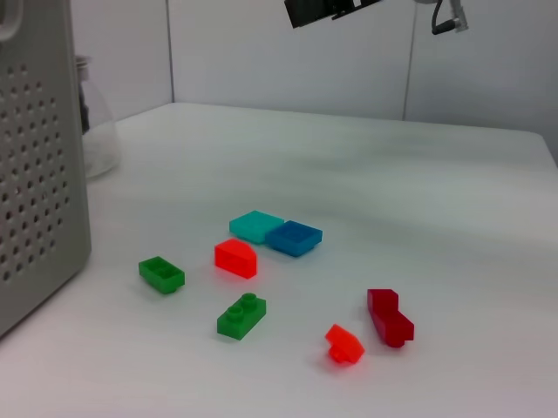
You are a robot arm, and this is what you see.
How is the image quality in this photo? The scene is brightly lit, but the picture is slightly soft and grainy.
Estimate the distance between the camera and the point at (78,138). A rough figure will do. Don't use digits. Thirty-three centimetres
Of the spot at (34,174) and the point at (497,294), is the latter farther from the camera? True or false? True
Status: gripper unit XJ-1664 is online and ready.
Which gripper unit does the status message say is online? XJ-1664
How far does the camera sit from the point at (222,383)? A rough figure will do. Don't use digits. Twenty-six centimetres
How far back from the lens is the point at (301,257)? A rough figure will do. Don't use digits. Thirty-nine centimetres
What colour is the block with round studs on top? Green
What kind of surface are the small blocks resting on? They are on a smooth, plain white surface.
